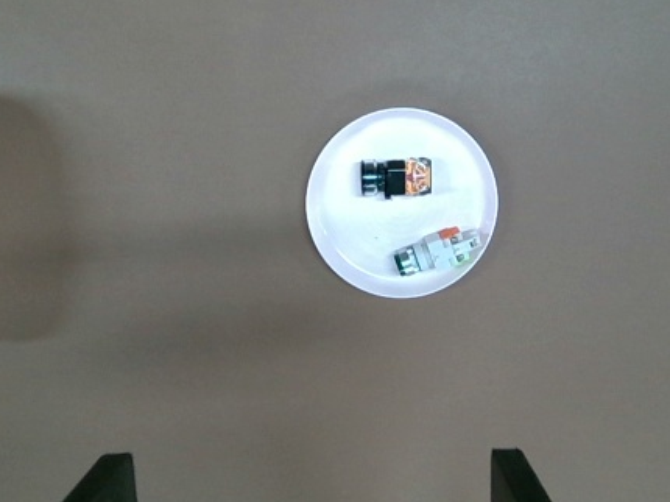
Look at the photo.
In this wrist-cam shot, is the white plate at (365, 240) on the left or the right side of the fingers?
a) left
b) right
b)

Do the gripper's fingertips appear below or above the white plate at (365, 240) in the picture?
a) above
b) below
b)

